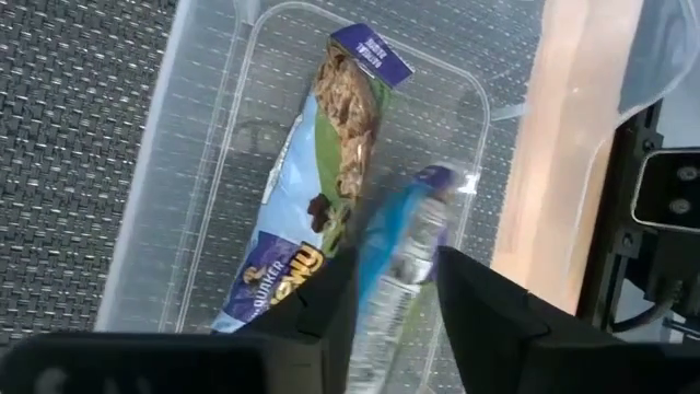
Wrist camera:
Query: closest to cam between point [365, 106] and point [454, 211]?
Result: That would be point [365, 106].
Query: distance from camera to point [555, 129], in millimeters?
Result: That's 202 millimetres.
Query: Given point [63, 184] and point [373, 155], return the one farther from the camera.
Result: Point [373, 155] sits farther back.
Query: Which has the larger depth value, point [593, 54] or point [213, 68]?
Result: Point [593, 54] is farther.
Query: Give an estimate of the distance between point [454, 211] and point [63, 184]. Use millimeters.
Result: roughly 166 millimetres
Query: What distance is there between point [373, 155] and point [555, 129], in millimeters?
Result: roughly 115 millimetres
